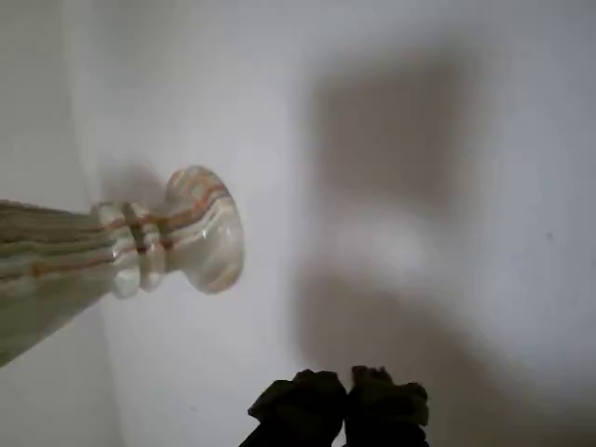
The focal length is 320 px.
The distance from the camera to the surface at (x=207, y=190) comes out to 0.115 m.
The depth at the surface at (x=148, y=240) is 0.106 m.
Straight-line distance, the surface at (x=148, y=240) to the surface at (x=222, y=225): 0.025 m.
